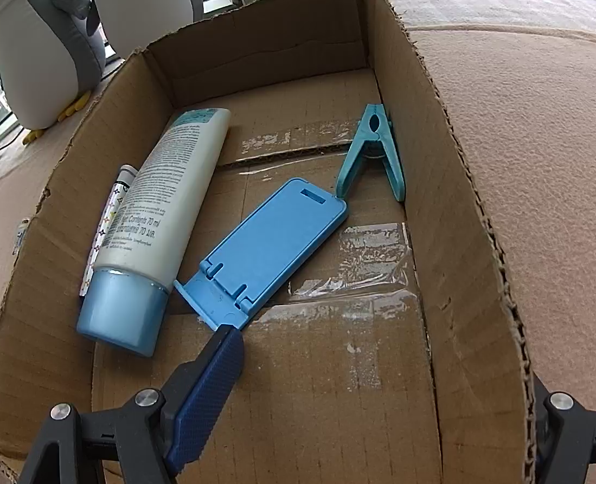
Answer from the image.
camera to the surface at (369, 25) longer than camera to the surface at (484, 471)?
Yep.
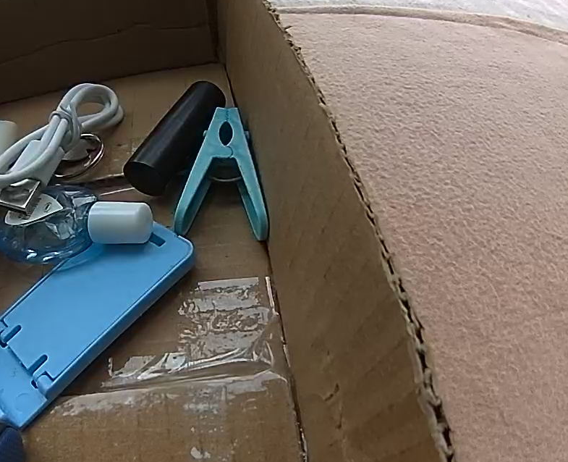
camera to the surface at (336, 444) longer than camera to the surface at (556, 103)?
Nope.
